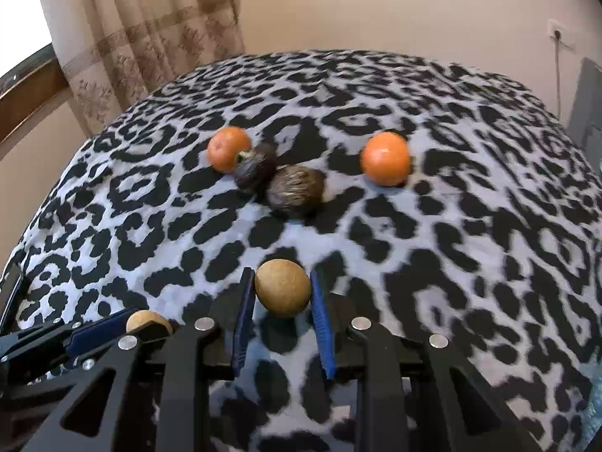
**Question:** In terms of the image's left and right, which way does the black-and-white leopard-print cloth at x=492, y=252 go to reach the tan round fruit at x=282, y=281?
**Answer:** left

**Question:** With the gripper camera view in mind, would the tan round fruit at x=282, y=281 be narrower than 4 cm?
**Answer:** Yes.

